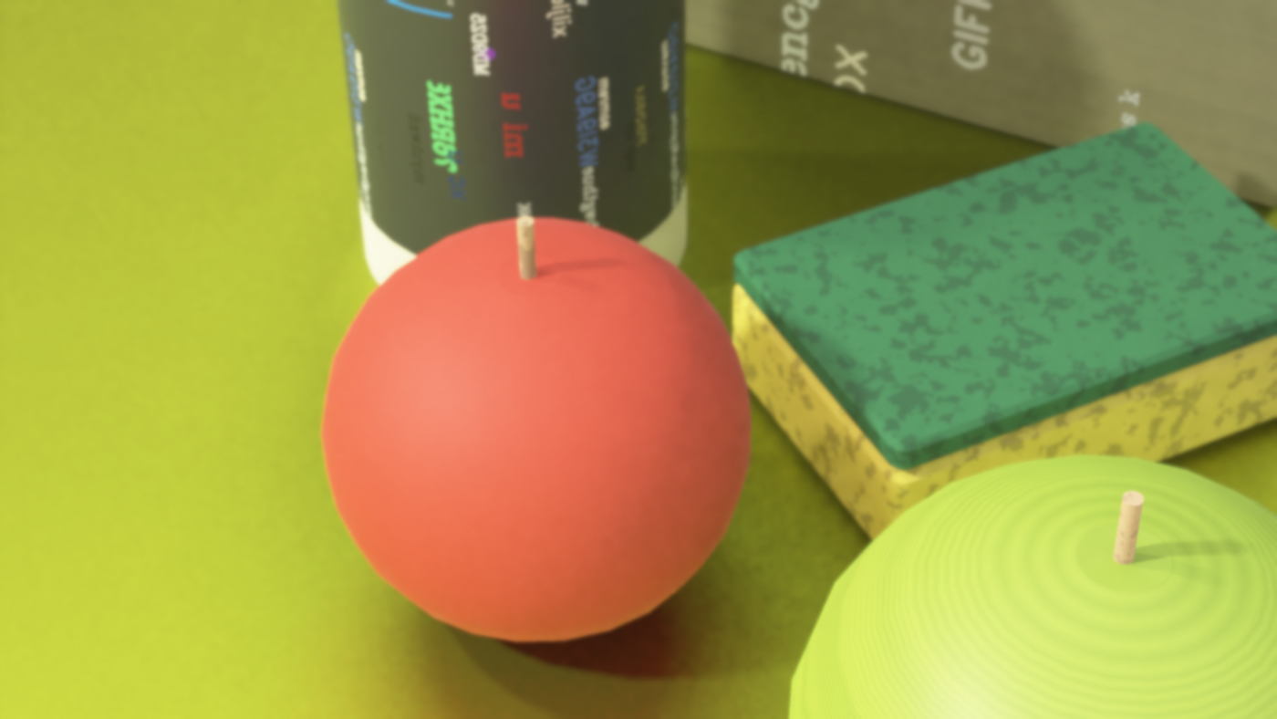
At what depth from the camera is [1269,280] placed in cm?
41.4

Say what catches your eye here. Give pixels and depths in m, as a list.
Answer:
- sponge (1015, 322): 0.407 m

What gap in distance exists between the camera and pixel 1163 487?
30.9 centimetres

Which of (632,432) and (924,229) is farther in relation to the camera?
(924,229)

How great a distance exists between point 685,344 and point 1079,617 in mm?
91

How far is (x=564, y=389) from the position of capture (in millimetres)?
350

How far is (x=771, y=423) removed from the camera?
42.9cm

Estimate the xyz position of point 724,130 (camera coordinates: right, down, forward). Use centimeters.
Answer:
(1.8, -4.7, 49.8)

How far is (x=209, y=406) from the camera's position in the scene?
1.427ft

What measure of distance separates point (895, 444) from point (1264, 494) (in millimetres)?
73

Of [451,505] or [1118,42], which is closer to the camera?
[451,505]

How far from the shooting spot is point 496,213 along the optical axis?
0.429m

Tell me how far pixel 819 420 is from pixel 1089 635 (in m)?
0.124

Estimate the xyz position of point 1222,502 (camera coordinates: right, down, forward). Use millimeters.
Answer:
(76, 18, 310)

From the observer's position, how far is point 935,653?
11.60 inches

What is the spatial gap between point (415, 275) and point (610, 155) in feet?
0.227

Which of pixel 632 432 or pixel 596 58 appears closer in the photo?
pixel 632 432

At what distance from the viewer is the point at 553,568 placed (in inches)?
13.98
